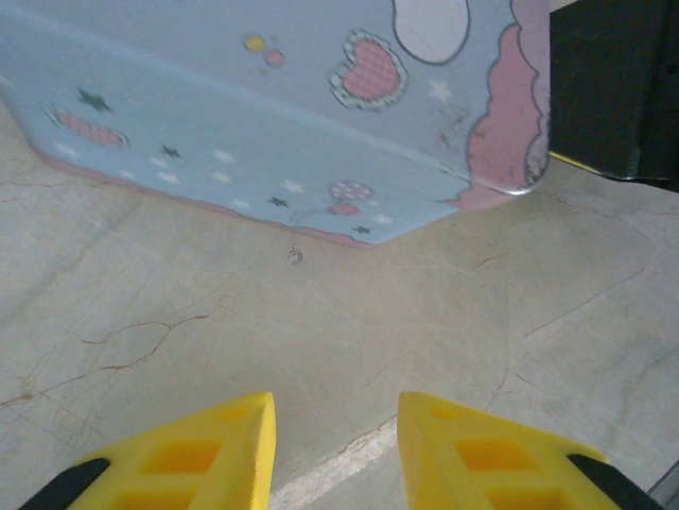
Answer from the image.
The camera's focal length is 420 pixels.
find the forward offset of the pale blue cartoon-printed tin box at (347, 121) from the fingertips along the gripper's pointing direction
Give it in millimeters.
10 millimeters

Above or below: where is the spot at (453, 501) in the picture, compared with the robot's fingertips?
below

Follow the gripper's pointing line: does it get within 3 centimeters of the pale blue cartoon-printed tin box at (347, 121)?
no

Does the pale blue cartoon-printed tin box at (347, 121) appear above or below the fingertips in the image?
above

